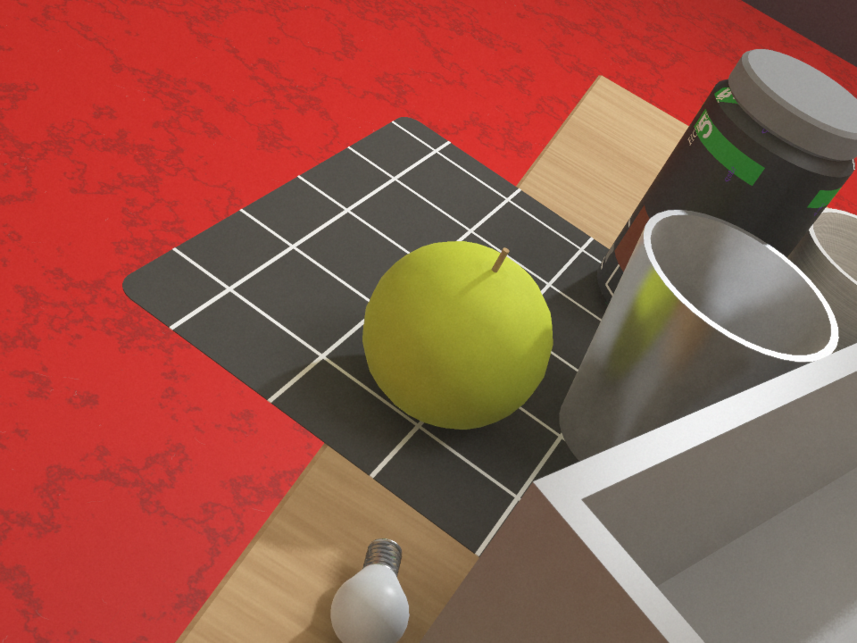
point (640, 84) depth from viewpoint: 108.2 in.
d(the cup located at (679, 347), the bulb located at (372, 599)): 5.9 in.
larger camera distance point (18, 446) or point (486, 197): Point (18, 446).
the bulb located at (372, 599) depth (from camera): 13.5 in.
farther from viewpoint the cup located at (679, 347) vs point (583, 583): The cup located at (679, 347).
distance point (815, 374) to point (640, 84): 98.4 in.
